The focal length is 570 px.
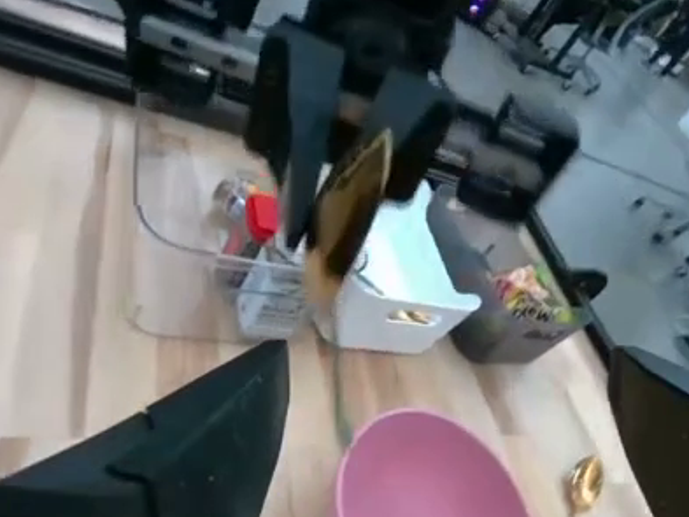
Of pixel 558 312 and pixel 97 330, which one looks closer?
pixel 97 330

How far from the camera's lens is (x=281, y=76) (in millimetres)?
210

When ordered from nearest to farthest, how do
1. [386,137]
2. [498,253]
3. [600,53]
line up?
[386,137], [498,253], [600,53]

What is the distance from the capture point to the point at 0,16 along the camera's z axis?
59.5cm

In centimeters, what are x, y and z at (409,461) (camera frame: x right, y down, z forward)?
(4.9, 15.2, 42.1)

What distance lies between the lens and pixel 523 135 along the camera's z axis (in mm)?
232

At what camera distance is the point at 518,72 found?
15.096 feet

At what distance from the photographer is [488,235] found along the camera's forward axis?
2.103 ft

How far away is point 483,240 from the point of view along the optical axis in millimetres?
633

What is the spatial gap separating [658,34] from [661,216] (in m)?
1.989

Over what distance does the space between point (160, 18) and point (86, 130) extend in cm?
37.8

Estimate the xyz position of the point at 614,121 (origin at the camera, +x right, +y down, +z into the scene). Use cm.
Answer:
(230.1, -116.5, 467.4)

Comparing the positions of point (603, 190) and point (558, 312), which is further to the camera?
point (603, 190)

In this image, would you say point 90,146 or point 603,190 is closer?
point 90,146

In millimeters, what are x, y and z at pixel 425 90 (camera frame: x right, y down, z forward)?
(30, -62, 209)

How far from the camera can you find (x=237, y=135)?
67.2 cm

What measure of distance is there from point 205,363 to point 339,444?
0.120 metres

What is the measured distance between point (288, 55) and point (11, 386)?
29.3cm

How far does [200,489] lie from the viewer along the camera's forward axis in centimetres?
7.1

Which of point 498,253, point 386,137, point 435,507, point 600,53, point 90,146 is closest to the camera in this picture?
point 386,137

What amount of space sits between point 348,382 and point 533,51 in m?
5.059

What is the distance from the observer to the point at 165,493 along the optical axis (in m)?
0.063

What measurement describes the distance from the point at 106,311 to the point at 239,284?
10.7cm
